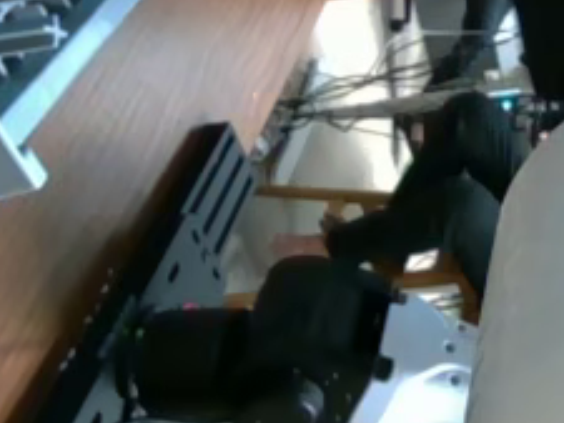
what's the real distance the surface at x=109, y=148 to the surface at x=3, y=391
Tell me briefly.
Around 6.3in, point to point.
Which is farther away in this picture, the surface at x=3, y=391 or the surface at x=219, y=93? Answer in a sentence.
It would be the surface at x=219, y=93.
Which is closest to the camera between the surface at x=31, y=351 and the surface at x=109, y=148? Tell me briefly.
Looks like the surface at x=31, y=351.
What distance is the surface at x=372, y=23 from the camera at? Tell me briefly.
Roughly 125.6in from the viewpoint.
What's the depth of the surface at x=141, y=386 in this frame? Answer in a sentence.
It's about 18.8in away.
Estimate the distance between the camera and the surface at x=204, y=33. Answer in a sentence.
It's roughly 25.3in from the lens.
